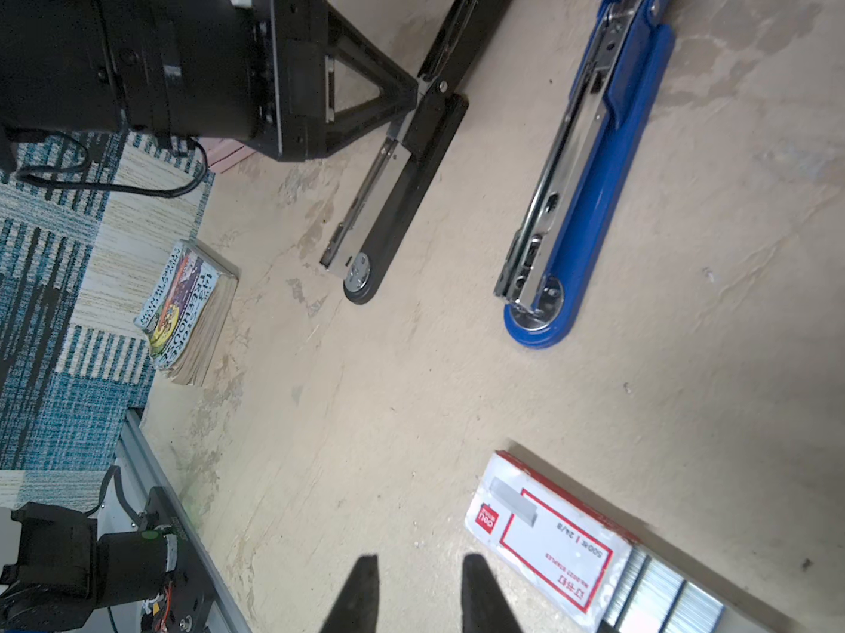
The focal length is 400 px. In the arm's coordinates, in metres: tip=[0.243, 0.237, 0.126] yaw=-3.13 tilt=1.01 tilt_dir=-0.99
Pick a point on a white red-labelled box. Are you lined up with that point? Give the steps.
White red-labelled box: pixel (552, 538)
Going straight down, the gripper lands at: (574, 544)
Offset right in the picture ≈ -0.010 m
Offset up in the picture ≈ 0.002 m
Picture right, in the arm's axes = (cos(yaw), sin(yaw)) = (cos(-3.13), sin(-3.13)) = (-1.000, -0.012)
Picture up, in the arm's axes = (-sin(yaw), cos(yaw)) = (0.012, -1.000)
Move = offset right × picture right + offset up × picture up = -0.010 × (-1.000, -0.012) + 0.002 × (0.012, -1.000) = (0.010, -0.002) m
Target = tip + move = (0.243, 0.237) + (0.010, -0.002) = (0.253, 0.235) m
Distance to move = √(0.010² + (-0.002)²) = 0.010 m
Lined up (within 0.02 m)? 0.010 < 0.02, so yes
